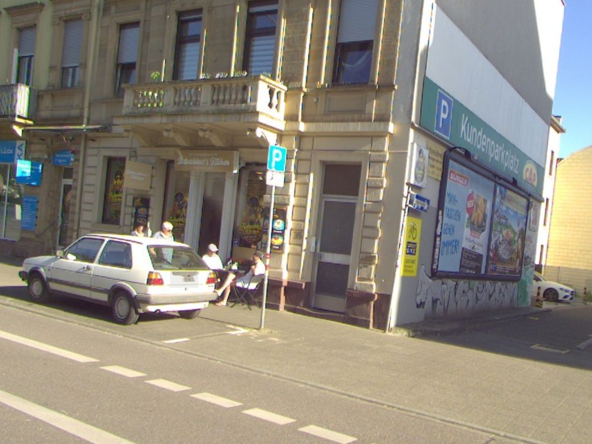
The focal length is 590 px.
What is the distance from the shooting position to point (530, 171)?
19.7 meters

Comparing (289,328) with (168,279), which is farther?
(289,328)

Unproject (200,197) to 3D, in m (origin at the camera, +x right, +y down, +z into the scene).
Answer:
(-2.39, -0.58, 15.55)

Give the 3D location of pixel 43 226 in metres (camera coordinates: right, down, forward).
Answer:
(-7.76, 0.17, 19.30)

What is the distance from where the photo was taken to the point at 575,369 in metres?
9.75

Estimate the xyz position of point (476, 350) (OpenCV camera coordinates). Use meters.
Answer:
(3.45, 2.35, 10.88)

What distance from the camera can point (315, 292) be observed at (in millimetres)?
13262

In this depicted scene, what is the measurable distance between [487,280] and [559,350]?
492cm

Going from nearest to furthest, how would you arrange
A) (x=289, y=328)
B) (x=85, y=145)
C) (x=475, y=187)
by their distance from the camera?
(x=289, y=328) → (x=475, y=187) → (x=85, y=145)

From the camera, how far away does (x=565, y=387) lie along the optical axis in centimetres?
817

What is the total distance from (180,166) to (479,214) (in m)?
7.88

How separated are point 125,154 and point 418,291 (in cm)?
911

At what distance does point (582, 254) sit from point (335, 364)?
3935cm

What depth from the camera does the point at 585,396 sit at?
306 inches

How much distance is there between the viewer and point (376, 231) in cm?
1227

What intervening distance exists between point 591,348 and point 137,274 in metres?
9.81

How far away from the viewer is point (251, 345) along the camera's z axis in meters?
9.40

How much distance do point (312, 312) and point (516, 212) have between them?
9.07m

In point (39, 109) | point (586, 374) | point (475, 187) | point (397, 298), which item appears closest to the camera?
point (586, 374)

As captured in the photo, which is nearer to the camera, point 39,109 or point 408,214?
point 408,214

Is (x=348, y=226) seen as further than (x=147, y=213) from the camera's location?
No

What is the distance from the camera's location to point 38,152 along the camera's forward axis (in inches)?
769

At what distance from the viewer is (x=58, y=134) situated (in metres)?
18.5
